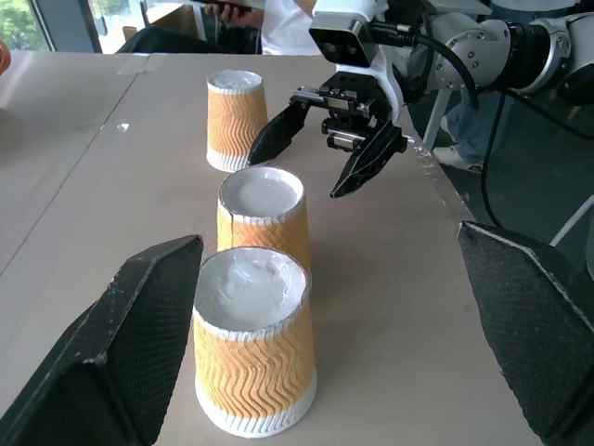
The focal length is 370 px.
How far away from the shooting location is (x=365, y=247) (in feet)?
0.977

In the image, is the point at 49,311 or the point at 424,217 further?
the point at 424,217

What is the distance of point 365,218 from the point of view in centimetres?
32.6

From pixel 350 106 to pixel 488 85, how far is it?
5.52 inches

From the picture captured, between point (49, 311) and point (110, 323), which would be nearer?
point (110, 323)

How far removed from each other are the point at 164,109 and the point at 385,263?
0.358 metres

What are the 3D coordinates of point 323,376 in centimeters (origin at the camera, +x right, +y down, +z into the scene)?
(1.6, 9.3, 22.1)

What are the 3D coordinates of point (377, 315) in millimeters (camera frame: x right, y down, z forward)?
(55, 64, 252)

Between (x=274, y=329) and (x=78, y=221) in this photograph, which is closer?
(x=274, y=329)

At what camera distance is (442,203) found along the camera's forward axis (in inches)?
13.61

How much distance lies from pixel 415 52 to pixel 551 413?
0.290 meters

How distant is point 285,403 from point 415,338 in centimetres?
10.1

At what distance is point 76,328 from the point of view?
0.061 meters

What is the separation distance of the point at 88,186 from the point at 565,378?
388 mm

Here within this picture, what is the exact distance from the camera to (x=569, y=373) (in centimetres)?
6.1

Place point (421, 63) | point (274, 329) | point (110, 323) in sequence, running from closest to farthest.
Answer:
1. point (110, 323)
2. point (274, 329)
3. point (421, 63)

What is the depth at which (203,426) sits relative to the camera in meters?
0.198

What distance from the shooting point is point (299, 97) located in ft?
0.980

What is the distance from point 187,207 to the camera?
33.3 cm

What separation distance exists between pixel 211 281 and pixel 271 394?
0.212 feet

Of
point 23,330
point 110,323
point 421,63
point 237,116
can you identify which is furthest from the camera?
point 237,116

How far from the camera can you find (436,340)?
24.0 cm

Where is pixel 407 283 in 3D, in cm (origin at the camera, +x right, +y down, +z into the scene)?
(8.2, 4.5, 27.2)
